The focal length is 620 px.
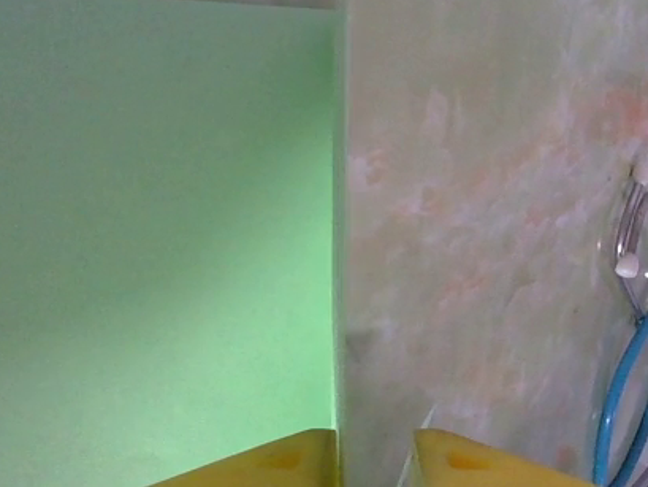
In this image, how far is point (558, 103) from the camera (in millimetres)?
249

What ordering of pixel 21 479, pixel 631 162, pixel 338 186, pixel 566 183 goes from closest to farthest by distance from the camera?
pixel 21 479
pixel 338 186
pixel 566 183
pixel 631 162

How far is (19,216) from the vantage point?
0.103 metres

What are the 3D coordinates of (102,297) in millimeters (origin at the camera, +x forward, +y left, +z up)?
(117, 40, -10)

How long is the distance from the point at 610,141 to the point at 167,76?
0.263m

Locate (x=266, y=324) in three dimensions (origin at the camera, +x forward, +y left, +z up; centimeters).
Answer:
(15.1, 1.3, -1.9)

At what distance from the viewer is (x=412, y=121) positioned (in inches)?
6.95

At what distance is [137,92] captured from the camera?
113mm

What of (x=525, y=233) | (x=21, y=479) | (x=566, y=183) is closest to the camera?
(x=21, y=479)

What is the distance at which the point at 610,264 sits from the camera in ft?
1.162

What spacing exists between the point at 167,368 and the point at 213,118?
5.2cm

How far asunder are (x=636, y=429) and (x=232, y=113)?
51.0 cm

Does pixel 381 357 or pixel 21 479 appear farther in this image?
pixel 381 357

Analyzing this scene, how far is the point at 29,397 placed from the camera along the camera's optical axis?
4.38 inches

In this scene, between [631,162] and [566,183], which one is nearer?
[566,183]

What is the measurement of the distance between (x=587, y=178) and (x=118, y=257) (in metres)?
0.245

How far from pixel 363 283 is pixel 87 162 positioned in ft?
0.290

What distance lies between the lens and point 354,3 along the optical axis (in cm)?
14.8

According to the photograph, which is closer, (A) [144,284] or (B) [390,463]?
(A) [144,284]

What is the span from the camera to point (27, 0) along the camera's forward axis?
96 millimetres

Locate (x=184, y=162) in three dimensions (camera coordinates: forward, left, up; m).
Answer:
(0.123, 0.027, 0.016)

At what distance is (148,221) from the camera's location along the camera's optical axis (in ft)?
0.395

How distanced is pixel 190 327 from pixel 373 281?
0.204 feet
